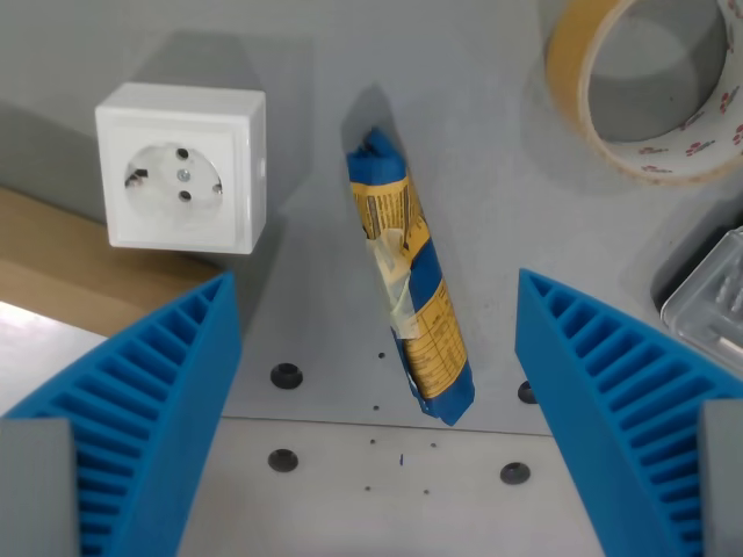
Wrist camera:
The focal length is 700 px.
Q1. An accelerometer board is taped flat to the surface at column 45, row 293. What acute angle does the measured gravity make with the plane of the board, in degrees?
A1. 83

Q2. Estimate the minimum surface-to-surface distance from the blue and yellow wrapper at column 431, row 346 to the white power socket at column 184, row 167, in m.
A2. 0.04

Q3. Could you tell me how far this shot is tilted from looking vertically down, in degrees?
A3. 26

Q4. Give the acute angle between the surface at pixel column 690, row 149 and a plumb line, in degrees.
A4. 2

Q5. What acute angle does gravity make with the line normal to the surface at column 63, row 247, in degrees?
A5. 89

